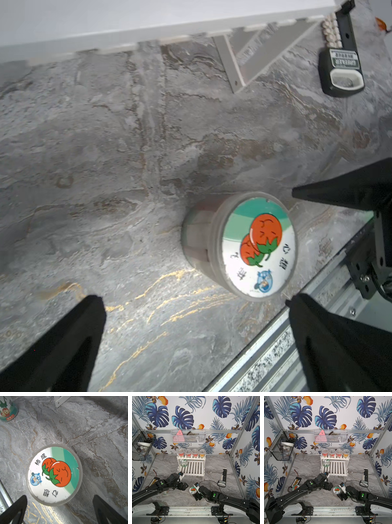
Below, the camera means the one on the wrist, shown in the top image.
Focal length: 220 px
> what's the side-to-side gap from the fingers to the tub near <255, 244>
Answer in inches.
right: 1.9
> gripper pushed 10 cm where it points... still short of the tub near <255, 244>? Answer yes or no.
no
